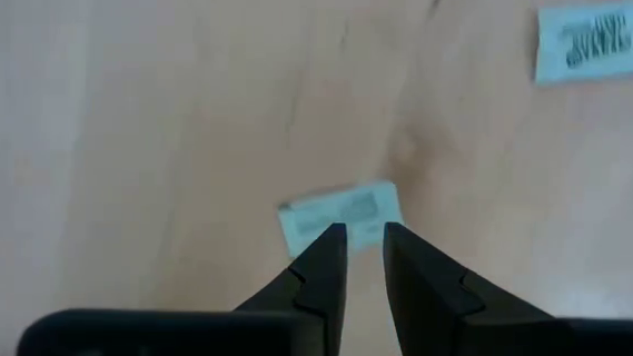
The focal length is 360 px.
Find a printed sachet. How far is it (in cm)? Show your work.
Position in the image: (595, 40)
Edge pixels: (592, 5), (600, 78)
Size in the image = √((600 - 592)² + (78 - 5)²) = 73 px
True size ≈ 3.6 cm
Depth = focal length × true size / size in the image = 360 × 3.6 / 73 = 17.8 cm
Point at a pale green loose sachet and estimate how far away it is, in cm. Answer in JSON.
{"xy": [339, 213], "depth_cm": 17.9}
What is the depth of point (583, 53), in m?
0.18
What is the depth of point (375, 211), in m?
0.18
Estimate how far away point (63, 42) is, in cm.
14.9
